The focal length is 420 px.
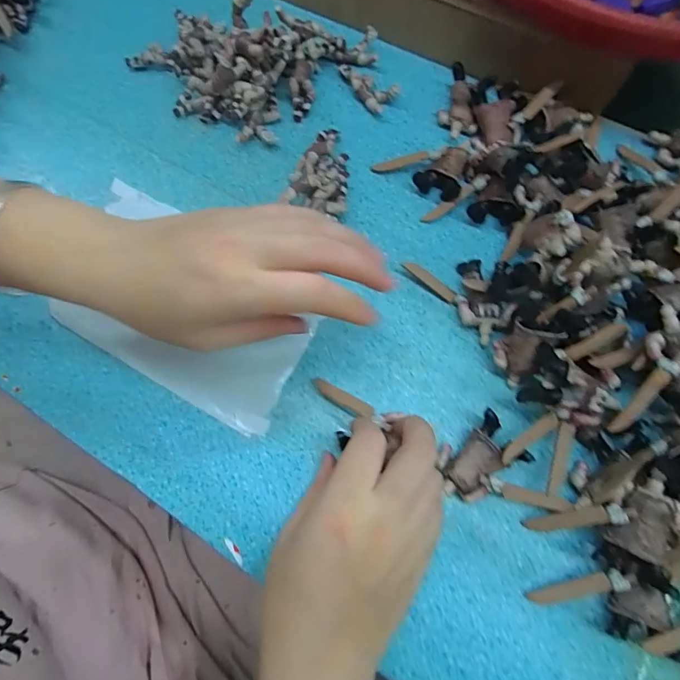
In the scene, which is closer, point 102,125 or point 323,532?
point 323,532

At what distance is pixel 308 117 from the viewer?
358 millimetres

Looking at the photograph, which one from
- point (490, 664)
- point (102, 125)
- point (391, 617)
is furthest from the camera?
point (102, 125)

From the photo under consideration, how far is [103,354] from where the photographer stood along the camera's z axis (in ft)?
0.973

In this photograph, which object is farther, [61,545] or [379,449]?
[61,545]

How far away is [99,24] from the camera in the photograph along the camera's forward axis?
0.397 m

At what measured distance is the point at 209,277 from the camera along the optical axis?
191mm

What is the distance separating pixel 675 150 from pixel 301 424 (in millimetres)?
358

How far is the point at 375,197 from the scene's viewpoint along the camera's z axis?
0.338 m

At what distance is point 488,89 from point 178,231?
297 millimetres

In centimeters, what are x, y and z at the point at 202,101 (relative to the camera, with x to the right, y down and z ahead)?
(-11.7, -20.3, 34.9)

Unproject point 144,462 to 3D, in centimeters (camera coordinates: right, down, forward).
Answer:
(-12.9, 8.1, 27.5)

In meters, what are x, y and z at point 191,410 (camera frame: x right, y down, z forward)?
(-0.102, 0.048, 0.285)

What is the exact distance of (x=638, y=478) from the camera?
24.1cm

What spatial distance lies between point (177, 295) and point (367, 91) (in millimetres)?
269

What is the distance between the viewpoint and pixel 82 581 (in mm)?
325

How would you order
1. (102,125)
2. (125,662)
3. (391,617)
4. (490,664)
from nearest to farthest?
(391,617), (490,664), (125,662), (102,125)

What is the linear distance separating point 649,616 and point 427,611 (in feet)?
0.383

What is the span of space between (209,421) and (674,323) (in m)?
0.295

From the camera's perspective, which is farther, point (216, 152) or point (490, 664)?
point (216, 152)

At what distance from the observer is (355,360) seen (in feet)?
0.967

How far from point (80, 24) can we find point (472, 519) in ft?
1.825

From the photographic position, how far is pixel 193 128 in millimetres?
356
